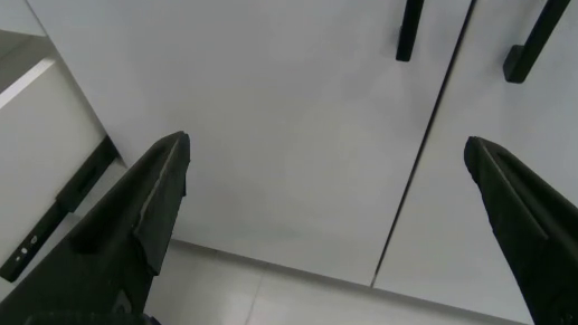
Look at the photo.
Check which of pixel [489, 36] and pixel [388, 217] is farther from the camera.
pixel [388, 217]
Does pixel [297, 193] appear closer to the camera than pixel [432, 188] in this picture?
no
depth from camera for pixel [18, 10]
about 397 millimetres
